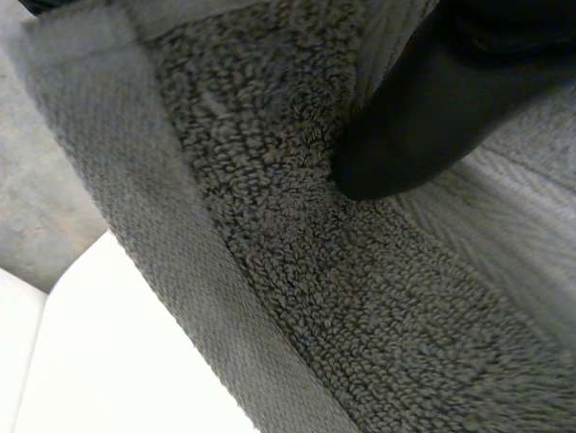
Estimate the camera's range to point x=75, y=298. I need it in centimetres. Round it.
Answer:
46 centimetres
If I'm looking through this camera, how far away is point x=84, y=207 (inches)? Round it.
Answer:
21 inches
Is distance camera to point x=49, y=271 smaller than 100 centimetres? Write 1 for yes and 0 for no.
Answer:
1
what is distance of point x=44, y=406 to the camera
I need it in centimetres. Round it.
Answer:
33 centimetres
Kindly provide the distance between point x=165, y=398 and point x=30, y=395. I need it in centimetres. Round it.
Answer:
21 centimetres
